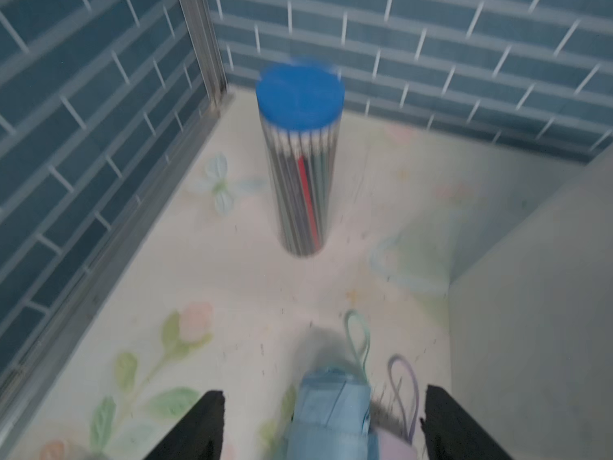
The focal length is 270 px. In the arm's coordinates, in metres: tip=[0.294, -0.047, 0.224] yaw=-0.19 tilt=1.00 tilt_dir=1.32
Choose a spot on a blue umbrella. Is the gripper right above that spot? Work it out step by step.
Blue umbrella: at (330, 415)
Spot straight below the gripper: (306, 402)
Offset right in the picture ≈ 0.021 m
Offset up in the picture ≈ -0.009 m
Picture right, in the arm's axes = (cos(yaw), sin(yaw)) = (cos(-0.19), sin(-0.19)) = (0.982, -0.189)
Picture up, in the arm's axes = (-sin(yaw), cos(yaw)) = (0.189, 0.982)
Move = offset right × picture right + offset up × picture up = 0.021 × (0.982, -0.189) + (-0.009) × (0.189, 0.982) = (0.019, -0.013) m
Target = tip + move = (0.294, -0.047) + (0.019, -0.013) = (0.313, -0.060) m
Length of the move = √(0.019² + (-0.013)²) = 0.023 m
Lined up (within 0.02 m)? 0.023 ≥ 0.02, so no
